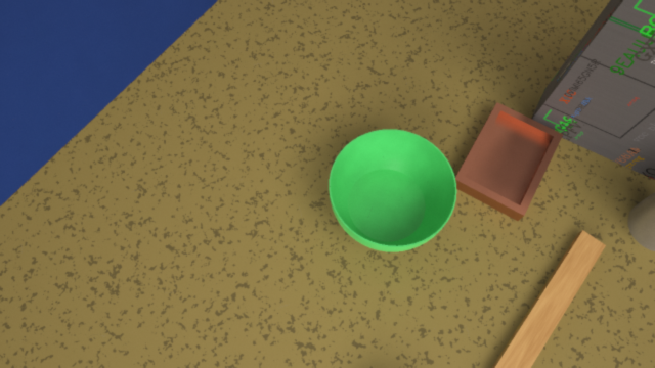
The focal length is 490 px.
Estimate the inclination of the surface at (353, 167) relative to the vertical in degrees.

Approximately 30 deg.

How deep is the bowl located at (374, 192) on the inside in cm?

Approximately 4.1 cm.

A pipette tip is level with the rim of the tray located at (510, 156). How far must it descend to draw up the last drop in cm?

Approximately 0.8 cm.

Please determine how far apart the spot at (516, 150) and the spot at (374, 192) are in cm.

Approximately 12.6 cm.

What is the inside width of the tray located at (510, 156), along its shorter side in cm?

Approximately 4.8 cm.

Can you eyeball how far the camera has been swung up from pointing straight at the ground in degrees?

Approximately 22 deg.

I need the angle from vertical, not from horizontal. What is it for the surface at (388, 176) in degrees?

Approximately 90 deg.

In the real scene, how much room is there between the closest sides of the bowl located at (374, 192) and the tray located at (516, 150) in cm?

Approximately 1.6 cm.

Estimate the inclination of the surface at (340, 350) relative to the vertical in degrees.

Approximately 90 deg.

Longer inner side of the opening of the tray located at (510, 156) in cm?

Approximately 7.1 cm.

